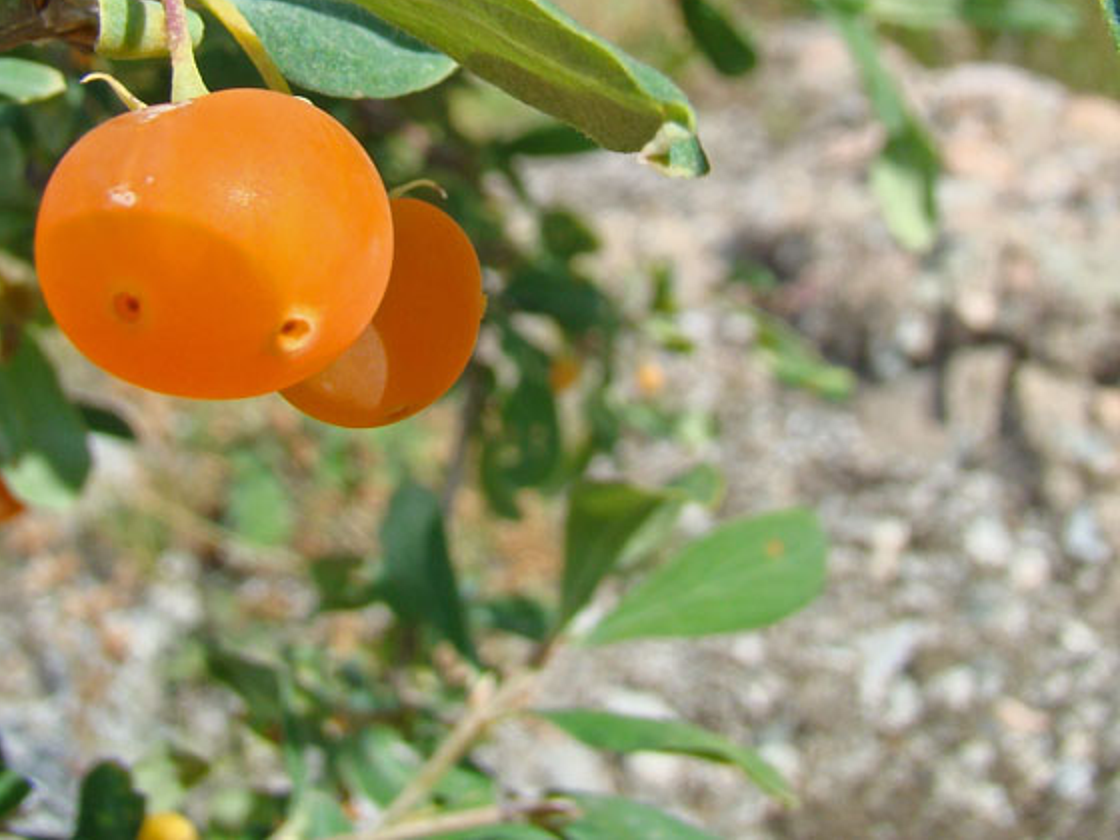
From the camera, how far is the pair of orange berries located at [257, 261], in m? 0.055 m
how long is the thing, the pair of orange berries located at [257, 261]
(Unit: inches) 0.4 in
